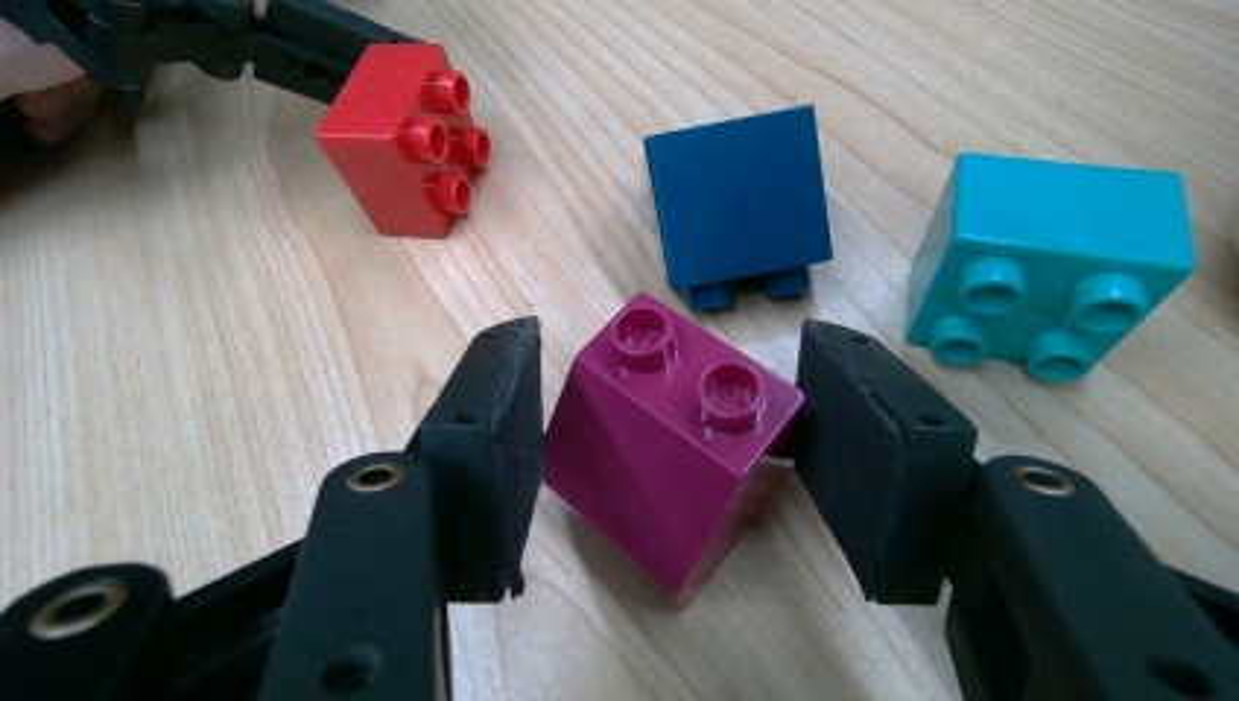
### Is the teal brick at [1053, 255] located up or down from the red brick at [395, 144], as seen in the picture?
Down

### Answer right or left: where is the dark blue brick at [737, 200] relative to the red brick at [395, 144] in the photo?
Right

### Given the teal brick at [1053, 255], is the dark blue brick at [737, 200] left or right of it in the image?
Left

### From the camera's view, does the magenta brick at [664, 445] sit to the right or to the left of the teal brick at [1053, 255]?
Left

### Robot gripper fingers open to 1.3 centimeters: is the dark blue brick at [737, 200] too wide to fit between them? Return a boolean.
True

